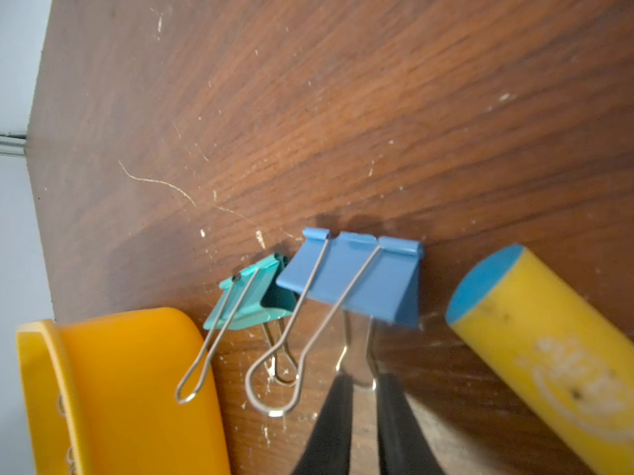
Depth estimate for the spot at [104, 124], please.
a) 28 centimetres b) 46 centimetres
a) 28 centimetres
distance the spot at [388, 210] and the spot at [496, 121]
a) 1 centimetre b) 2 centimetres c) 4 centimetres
c) 4 centimetres
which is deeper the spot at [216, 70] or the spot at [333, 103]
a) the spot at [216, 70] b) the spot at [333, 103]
a) the spot at [216, 70]
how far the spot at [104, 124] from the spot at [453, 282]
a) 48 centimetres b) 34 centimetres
b) 34 centimetres
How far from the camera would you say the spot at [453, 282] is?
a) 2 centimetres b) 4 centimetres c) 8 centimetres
c) 8 centimetres
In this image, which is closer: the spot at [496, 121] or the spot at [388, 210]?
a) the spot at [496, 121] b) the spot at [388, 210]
a) the spot at [496, 121]
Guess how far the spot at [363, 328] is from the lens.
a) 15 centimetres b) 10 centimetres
b) 10 centimetres
